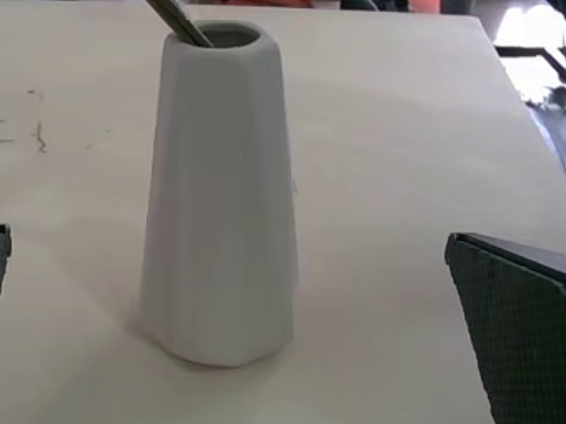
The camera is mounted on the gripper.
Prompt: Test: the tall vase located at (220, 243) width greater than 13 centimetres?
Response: no

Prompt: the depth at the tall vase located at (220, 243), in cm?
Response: 26.1

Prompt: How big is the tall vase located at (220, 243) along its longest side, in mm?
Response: 141

